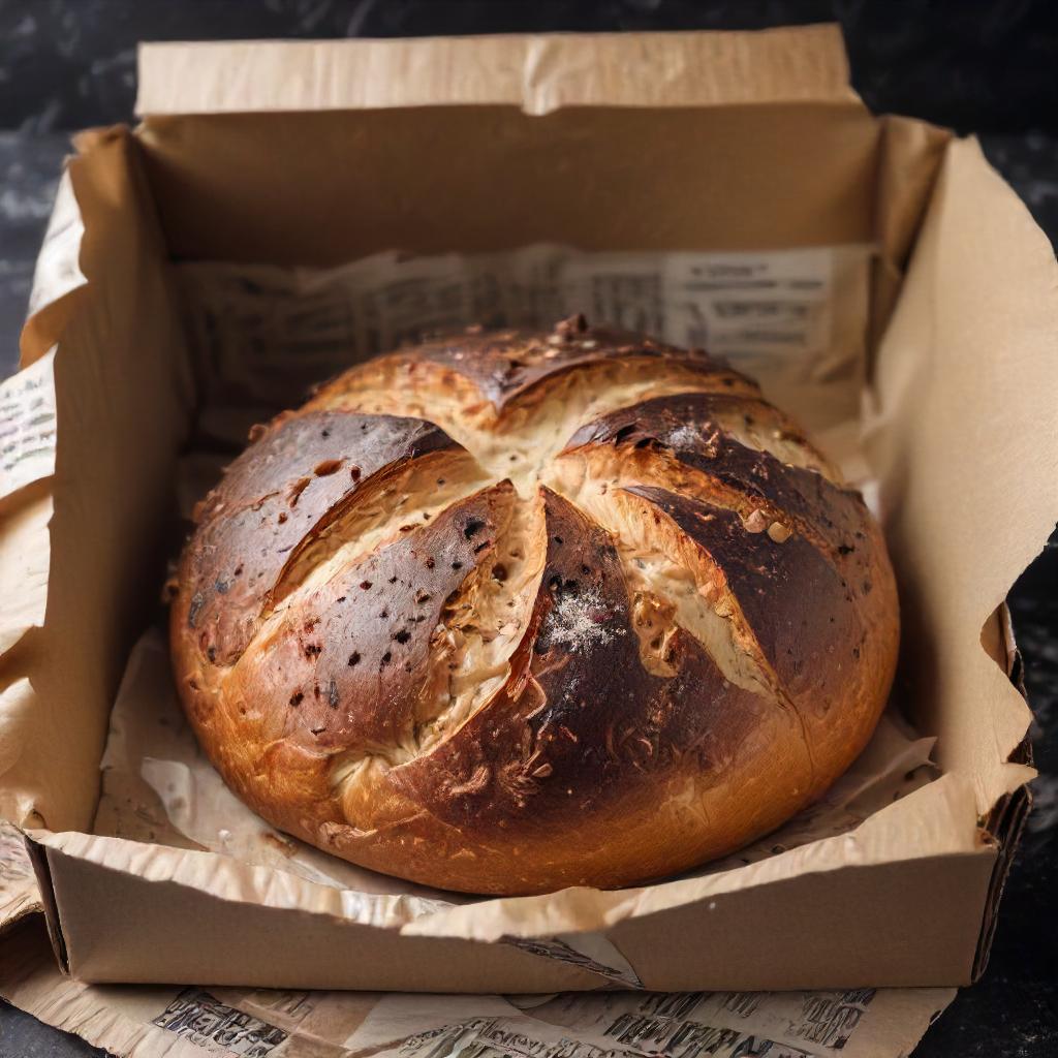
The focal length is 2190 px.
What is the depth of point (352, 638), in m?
0.714
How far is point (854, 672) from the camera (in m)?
0.742
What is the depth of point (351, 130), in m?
0.897
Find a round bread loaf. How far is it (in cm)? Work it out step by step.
Pixel: (531, 614)
Edges: (172, 624), (896, 609)
Span in pixels = sqrt((896 - 172)^2 + (624 - 609)^2) = 724 px
Actual span ≈ 24.0 cm
Distance from the camera = focal length * actual span / span in pixels = 2190 * 24.0 / 724 = 72.6 cm
